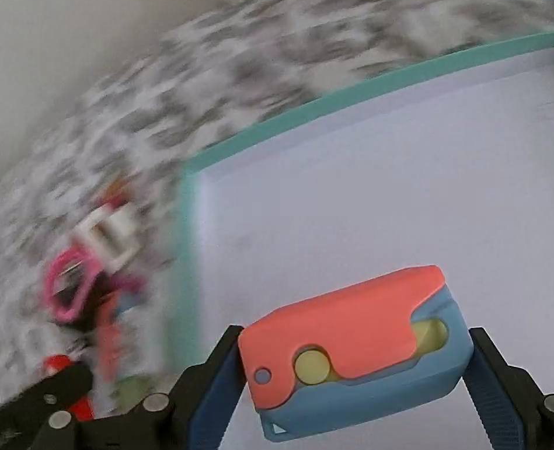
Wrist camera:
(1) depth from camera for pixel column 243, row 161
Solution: 0.256 meters
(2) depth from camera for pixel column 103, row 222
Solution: 0.273 meters
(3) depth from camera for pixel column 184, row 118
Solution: 0.332 meters
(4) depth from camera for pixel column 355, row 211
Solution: 0.206 meters
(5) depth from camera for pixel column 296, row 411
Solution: 0.090 meters
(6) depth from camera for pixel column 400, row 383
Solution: 0.089 meters
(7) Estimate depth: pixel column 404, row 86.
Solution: 0.203 meters
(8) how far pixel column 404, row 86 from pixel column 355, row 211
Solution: 0.086 meters
